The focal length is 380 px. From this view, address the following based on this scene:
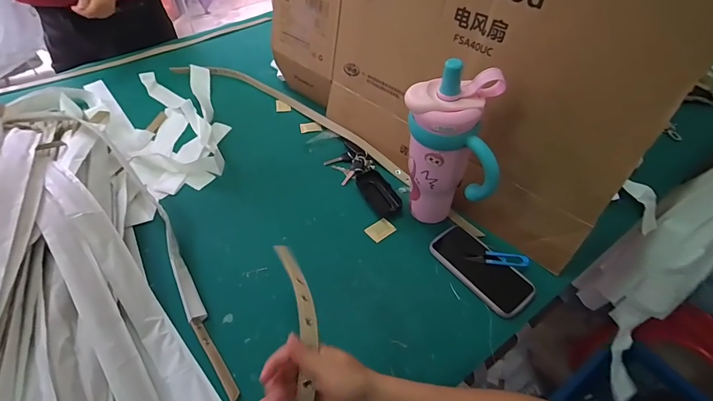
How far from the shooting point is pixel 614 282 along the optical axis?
92.3cm

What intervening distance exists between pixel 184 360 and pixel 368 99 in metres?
0.58

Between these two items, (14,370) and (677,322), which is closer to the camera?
(14,370)

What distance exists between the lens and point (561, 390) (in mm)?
1219

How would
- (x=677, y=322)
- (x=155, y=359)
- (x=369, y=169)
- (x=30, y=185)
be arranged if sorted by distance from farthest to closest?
(x=677, y=322) → (x=369, y=169) → (x=30, y=185) → (x=155, y=359)

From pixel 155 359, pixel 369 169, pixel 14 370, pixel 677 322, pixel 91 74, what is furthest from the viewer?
pixel 91 74

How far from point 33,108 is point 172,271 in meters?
0.62

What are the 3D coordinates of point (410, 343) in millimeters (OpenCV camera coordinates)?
(79, 212, 568)

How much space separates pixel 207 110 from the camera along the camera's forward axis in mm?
915

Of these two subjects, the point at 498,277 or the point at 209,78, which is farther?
the point at 209,78

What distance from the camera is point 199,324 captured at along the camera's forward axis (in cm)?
57.9

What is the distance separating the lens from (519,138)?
621 mm

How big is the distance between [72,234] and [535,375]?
1.33 metres

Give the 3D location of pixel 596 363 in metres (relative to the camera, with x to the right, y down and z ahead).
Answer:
(0.692, 0.469, 1.105)

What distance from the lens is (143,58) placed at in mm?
1161

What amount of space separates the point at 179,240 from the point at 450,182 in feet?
1.59

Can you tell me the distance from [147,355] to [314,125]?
0.58 m

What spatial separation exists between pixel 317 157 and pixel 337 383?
539 mm

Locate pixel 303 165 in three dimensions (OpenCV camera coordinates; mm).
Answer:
(-115, -76, 830)

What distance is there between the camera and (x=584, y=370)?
3.762ft

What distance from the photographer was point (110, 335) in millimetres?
508

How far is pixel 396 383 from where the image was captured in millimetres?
396

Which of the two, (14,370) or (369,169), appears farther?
(369,169)
